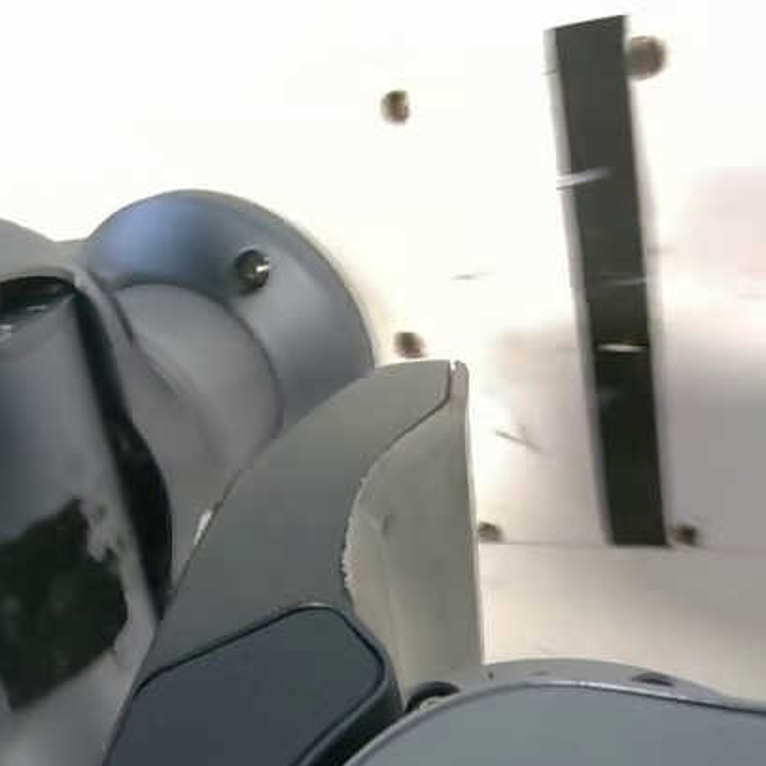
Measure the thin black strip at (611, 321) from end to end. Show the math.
True size ≈ 14.8 cm
Endpoints: (586, 23), (630, 543)
Size in pixels = √((630 - 586)² + (543 - 23)²) = 522 px
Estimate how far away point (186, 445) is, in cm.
17.9
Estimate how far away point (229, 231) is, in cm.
20.9
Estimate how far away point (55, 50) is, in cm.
21.1
